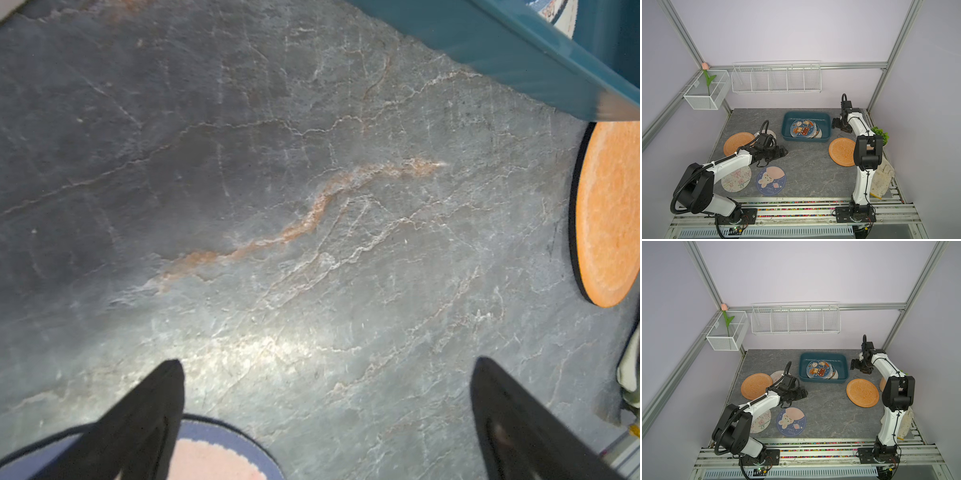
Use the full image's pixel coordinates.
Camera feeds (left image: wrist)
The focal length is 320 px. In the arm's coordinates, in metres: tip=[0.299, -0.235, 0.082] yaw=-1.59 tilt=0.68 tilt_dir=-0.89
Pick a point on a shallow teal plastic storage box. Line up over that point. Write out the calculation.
Shallow teal plastic storage box: at (475, 30)
Where the gripper would land: (245, 305)
Error right in the picture ~ 0.089 m
Error up in the picture ~ 0.117 m
Picture right, in the arm's axes = (cos(yaw), sin(yaw)) = (cos(-1.59), sin(-1.59)) = (-0.019, -1.000)
Picture up, in the arm's axes = (-sin(yaw), cos(yaw)) = (1.000, -0.019)
Move = error right * picture right + error up * picture up = 0.089 * (-0.019, -1.000) + 0.117 * (1.000, -0.019) = (0.115, -0.091) m
New position = tip + move = (0.299, -0.235) + (0.115, -0.091) = (0.414, -0.326) m
Length of the move = sqrt(0.115**2 + (-0.091)**2) = 0.147 m
Lined up before moving (within 0.02 m)? 0.147 >= 0.02, so no
